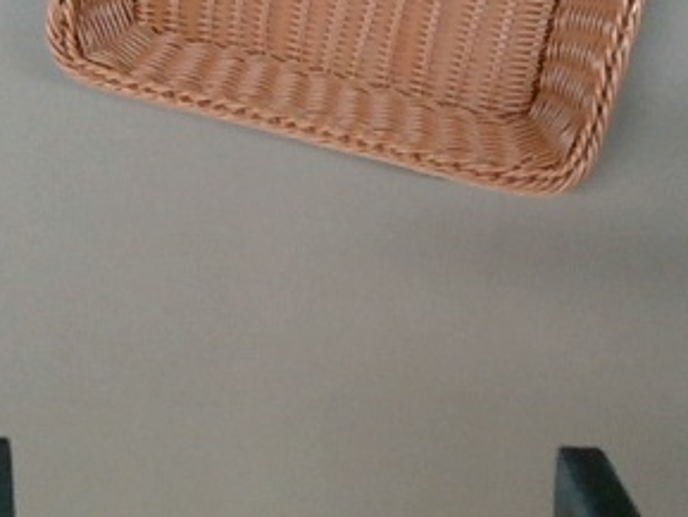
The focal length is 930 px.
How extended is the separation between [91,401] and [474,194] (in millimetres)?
318

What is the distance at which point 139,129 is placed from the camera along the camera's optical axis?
628mm

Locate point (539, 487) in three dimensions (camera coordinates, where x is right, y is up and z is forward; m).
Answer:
(0.143, -0.165, 0.698)

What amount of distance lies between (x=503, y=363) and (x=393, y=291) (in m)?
0.094

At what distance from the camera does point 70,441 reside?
703 mm

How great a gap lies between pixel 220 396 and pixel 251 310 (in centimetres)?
7.1

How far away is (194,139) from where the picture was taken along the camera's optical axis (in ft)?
2.062

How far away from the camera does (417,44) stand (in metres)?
0.599

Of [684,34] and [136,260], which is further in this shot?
[136,260]

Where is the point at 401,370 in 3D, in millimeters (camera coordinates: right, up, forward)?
(41, -78, 675)

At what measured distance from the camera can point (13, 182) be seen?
64.4 cm

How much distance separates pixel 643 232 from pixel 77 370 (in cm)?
41.5

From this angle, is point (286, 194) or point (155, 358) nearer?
point (286, 194)

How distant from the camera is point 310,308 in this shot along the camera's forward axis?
66.3 centimetres

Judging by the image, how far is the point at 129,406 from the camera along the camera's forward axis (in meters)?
0.693

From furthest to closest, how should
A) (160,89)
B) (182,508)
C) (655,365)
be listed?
(182,508)
(655,365)
(160,89)

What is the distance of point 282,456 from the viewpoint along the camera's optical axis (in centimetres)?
70.0

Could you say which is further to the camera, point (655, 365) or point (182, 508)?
point (182, 508)

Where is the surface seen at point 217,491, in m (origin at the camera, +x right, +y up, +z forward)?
(-0.094, -0.172, 0.711)

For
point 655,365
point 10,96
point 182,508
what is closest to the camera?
point 10,96

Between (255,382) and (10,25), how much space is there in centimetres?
30.3

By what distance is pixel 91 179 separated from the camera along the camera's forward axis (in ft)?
2.102

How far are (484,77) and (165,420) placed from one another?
0.339 meters
